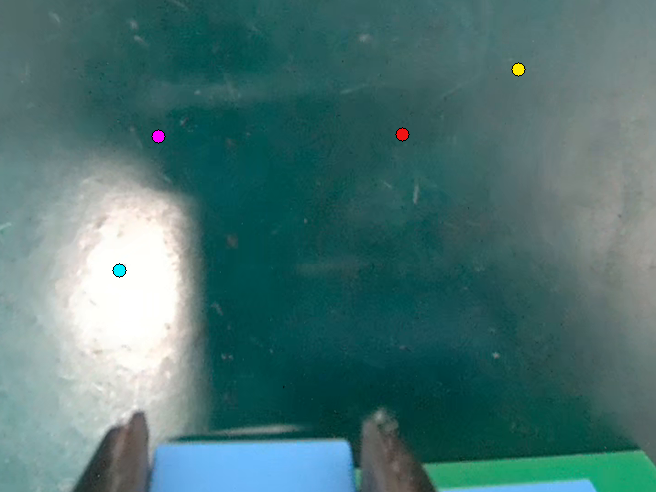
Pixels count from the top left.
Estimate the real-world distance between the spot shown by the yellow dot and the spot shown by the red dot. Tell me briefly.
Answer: Straight line: 2.6 cm.
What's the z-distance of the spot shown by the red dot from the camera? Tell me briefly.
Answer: 12.7 cm or so.
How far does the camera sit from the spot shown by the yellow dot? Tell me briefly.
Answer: Around 12.5 cm.
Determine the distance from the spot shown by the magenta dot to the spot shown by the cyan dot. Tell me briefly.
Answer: Estimated: 3.0 cm.
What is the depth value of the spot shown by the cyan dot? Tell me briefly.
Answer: Somewhere near 13.0 cm.
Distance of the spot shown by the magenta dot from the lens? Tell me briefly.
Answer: 11.7 cm, roughly.
